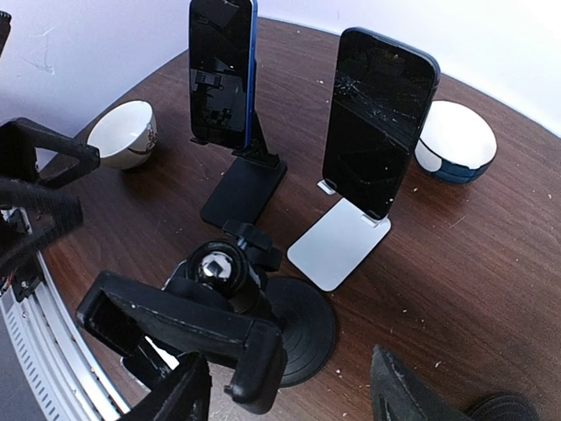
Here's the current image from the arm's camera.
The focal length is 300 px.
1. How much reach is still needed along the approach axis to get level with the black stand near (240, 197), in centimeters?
27.3 centimeters.
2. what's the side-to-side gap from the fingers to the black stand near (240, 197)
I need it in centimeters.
Left by 5.6 centimeters.
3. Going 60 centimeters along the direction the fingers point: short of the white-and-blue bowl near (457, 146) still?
No.
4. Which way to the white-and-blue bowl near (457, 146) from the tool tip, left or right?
Right.
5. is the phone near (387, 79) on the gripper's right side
Yes.
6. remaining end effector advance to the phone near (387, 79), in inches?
4.8 inches.
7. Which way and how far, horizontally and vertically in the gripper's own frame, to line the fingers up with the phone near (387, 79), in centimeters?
Right by 6.1 centimeters, then up by 9.4 centimeters.
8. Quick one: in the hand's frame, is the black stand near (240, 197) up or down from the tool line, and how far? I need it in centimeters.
Down by 4.6 centimeters.
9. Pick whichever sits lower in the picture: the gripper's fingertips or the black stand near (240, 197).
The gripper's fingertips.
